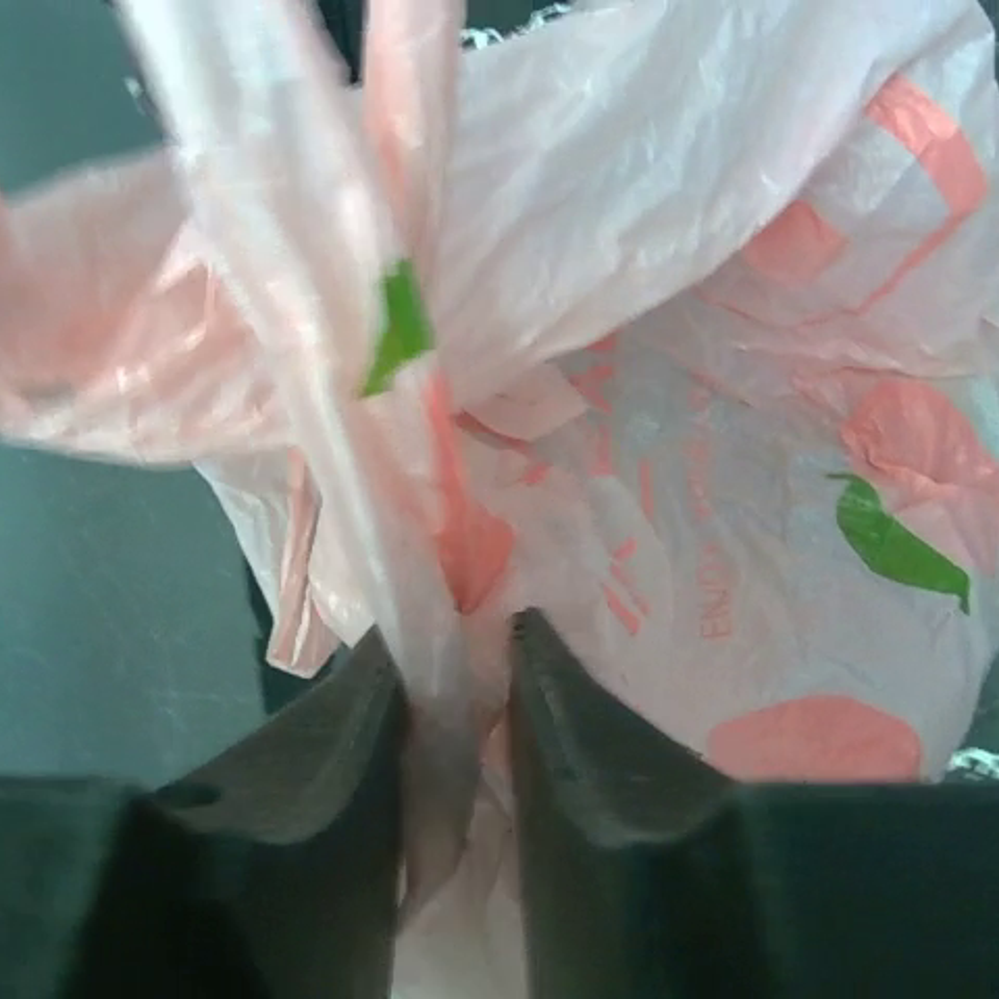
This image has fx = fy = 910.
Input: If the jaws kept going straight ahead, would they pass within 4 cm of the green leaf at (406, 342)? (yes/no)
Output: no
Input: For the pink bag at (583, 321), what's the left/right correction for the gripper?
Output: 2.4 cm to the right
Input: What is the forward (approach-axis) distance from the jaw tips to the green leaf at (406, 342)?
Output: about 0.6 cm
Input: if the hand moves 4.2 cm straight ahead, does it still fall short of the pink bag at (583, 321)
(yes/no)
Output: yes
